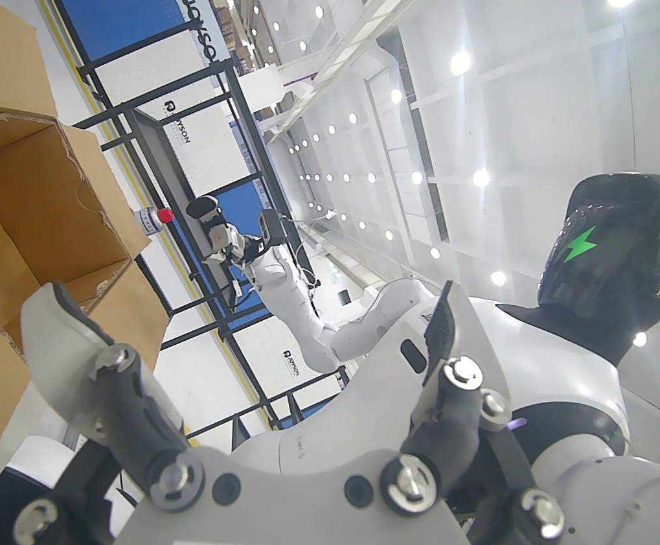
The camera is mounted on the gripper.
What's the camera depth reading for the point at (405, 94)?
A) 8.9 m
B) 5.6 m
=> B) 5.6 m
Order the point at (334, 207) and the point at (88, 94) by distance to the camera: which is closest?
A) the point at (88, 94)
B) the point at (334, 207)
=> A) the point at (88, 94)
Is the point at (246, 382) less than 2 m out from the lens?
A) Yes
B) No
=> B) No
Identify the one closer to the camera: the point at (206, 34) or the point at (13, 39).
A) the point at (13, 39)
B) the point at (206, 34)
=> A) the point at (13, 39)
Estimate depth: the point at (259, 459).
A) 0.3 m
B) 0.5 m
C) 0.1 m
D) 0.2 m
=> B) 0.5 m
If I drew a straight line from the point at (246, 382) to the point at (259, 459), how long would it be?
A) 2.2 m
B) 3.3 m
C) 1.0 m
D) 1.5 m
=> B) 3.3 m
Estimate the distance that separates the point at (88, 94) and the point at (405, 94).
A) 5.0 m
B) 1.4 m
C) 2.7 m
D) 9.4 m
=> A) 5.0 m
